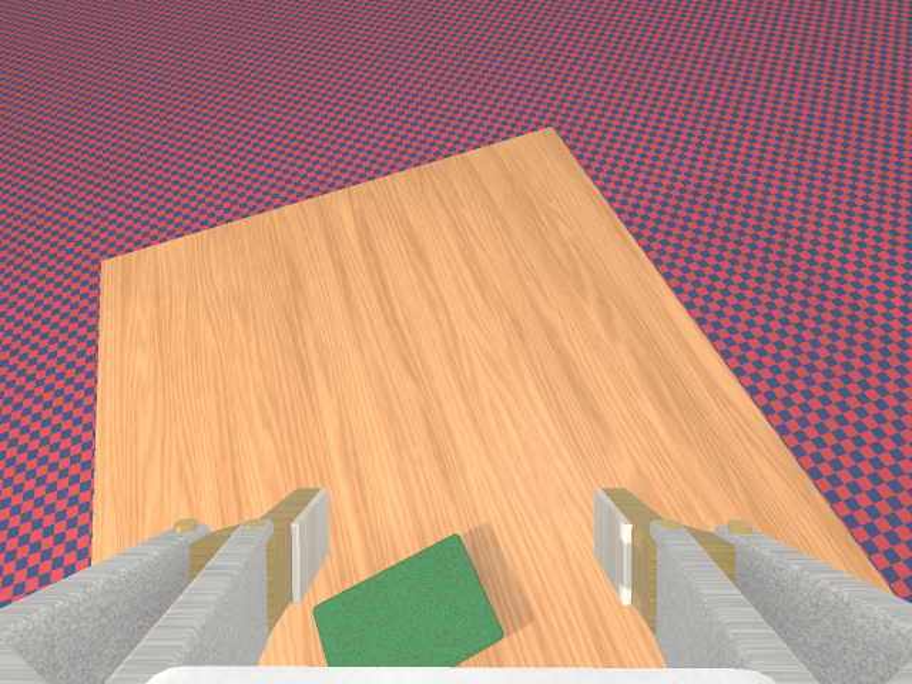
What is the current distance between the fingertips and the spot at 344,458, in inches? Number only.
12
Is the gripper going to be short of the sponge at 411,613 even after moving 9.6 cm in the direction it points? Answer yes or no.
yes
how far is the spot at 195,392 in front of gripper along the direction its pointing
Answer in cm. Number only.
33
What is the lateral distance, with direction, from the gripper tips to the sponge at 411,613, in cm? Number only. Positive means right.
-3
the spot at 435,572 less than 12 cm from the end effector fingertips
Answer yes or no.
no
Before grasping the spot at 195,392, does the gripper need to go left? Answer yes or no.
yes
